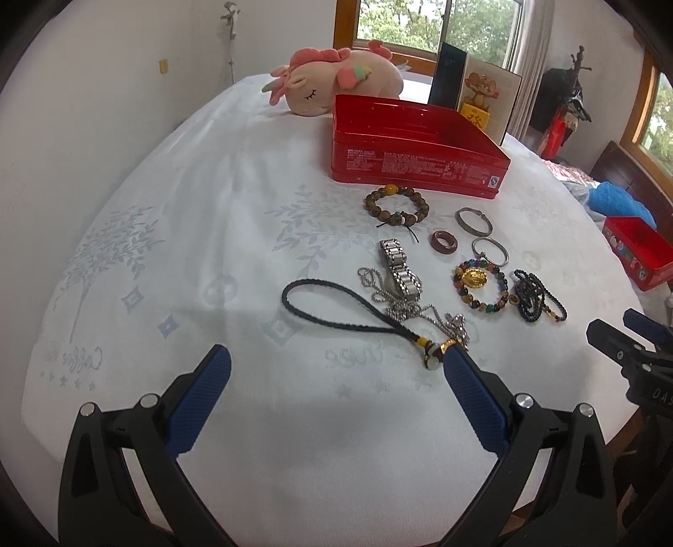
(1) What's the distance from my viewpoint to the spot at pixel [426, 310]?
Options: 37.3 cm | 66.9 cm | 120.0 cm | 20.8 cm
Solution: 20.8 cm
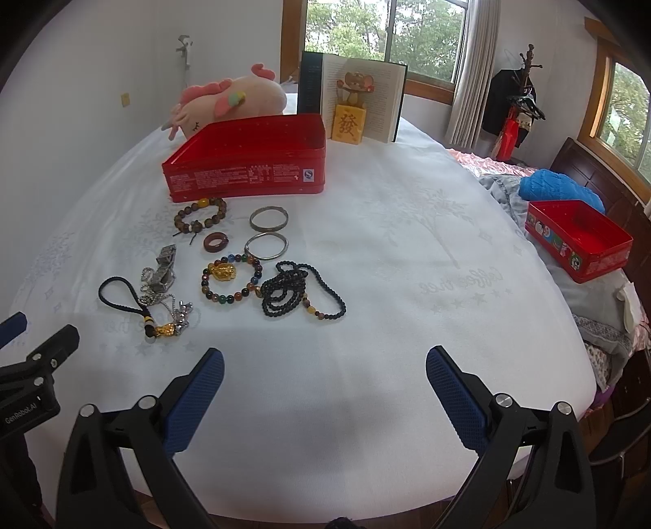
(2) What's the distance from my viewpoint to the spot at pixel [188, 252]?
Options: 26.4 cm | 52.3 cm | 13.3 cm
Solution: 26.4 cm
